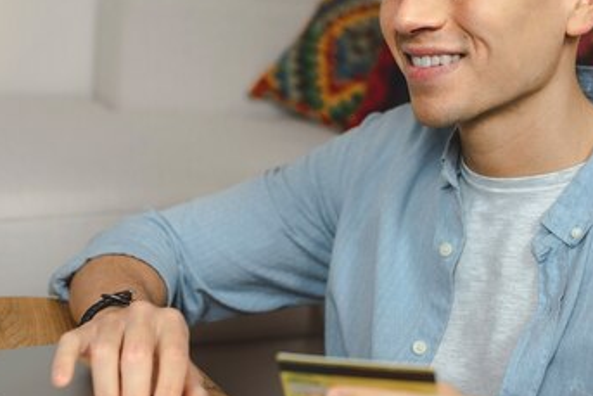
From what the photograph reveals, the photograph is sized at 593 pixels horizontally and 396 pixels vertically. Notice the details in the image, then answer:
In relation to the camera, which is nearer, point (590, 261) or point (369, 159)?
point (590, 261)

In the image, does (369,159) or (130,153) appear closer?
(369,159)

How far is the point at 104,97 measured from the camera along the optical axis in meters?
3.01

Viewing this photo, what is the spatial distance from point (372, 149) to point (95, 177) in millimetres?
912

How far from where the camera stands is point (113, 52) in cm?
292

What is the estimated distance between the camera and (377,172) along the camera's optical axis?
131cm

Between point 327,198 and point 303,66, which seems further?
point 303,66

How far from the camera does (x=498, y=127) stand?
1141mm

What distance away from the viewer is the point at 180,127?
266cm

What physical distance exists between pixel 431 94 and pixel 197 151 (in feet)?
4.34

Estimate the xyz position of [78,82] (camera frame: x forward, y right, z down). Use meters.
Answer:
(3.08, -0.58, -0.31)

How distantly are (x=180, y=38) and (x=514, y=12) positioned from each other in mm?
1877

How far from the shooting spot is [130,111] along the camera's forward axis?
9.34ft

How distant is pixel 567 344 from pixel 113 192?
122cm

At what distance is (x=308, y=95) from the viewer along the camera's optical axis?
9.30ft

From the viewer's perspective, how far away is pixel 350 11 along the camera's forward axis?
2.86 m

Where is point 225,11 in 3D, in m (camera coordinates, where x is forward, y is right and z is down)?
(2.94, -0.18, -0.47)

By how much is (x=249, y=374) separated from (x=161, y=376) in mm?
1187

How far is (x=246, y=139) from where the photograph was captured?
8.42 feet

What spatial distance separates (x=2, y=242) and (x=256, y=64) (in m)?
1.15

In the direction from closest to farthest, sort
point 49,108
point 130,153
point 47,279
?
point 47,279
point 130,153
point 49,108

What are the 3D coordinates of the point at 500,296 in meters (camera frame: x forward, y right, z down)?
(1.09, 0.19, 0.09)

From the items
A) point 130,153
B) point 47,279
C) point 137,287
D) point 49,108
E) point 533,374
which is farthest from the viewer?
point 49,108
